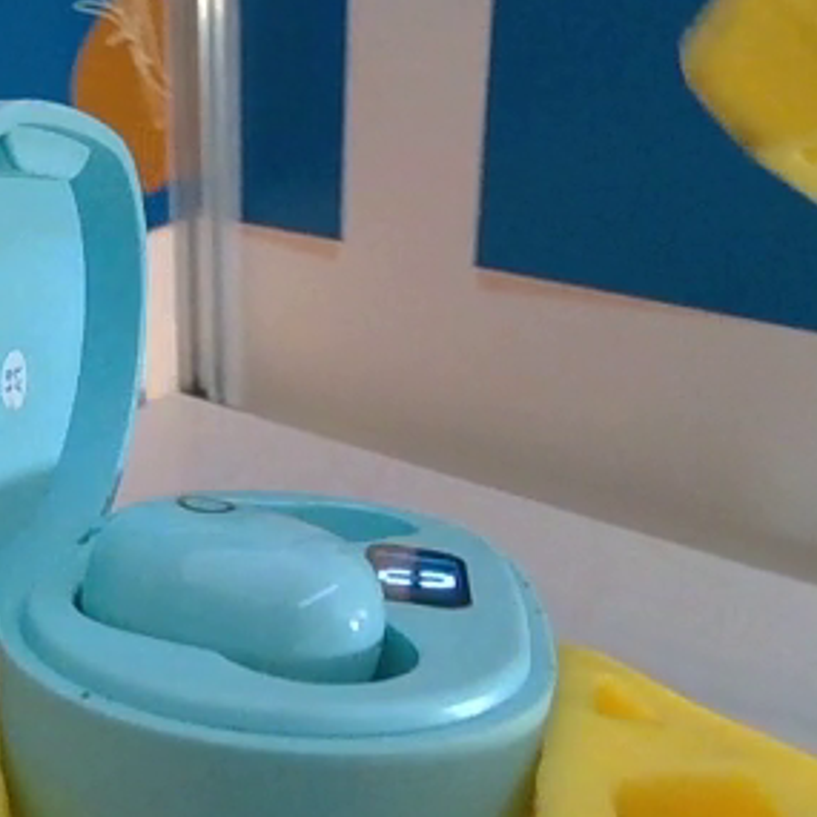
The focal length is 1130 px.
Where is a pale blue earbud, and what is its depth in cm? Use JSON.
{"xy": [256, 586], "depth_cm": 7.3}
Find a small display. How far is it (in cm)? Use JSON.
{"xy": [417, 577], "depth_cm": 8.8}
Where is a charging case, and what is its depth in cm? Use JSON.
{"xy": [239, 809], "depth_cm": 6.3}
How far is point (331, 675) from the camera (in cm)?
7.2
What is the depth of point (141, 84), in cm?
86.1
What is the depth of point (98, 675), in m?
0.067
